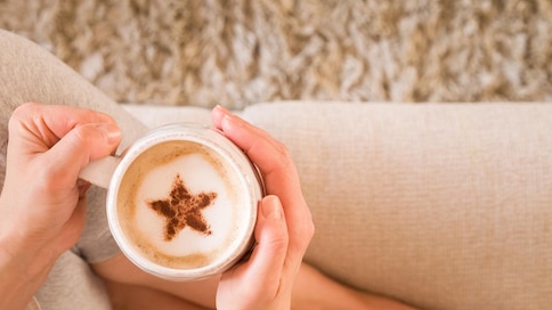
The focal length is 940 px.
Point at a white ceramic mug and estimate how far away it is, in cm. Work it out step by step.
Pixel: (180, 201)
Opposite edges: (89, 164), (253, 230)
Size in pixels = sqrt((253 - 89)^2 + (230 - 164)^2) = 177 px
True size: about 11.5 cm
Distance from the camera = focal length * true size / size in pixels = 940 * 11.5 / 177 = 61.1 cm
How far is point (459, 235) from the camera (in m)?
0.828
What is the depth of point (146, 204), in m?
0.616
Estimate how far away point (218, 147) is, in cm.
60.3
